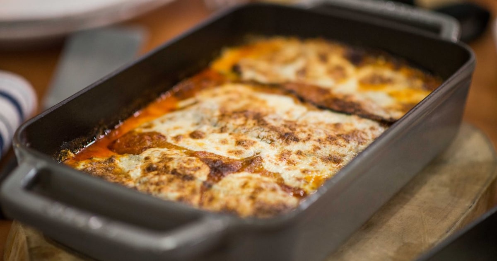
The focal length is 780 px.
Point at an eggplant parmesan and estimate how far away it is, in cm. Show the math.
Position in the image: (258, 126)
Edge pixels: (70, 165), (430, 76)
Apparent size = √((430 − 70)² + (165 − 76)²) = 371 px
Actual size ≈ 27.0 cm
Distance from the camera = focal length × actual size ÷ apparent size = 780 × 27.0 ÷ 371 = 56.8 cm
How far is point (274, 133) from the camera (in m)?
0.56
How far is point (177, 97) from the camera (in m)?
0.62
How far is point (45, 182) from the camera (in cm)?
47.1
